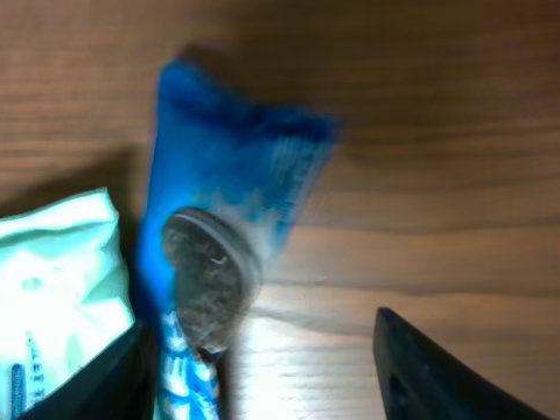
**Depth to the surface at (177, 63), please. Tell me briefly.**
Its depth is about 13.6 cm.

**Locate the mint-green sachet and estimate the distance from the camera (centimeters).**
(27, 293), 12.2 cm

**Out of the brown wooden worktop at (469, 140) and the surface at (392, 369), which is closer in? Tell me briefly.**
Should be the surface at (392, 369).

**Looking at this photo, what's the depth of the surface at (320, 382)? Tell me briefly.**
Close to 16.6 cm.

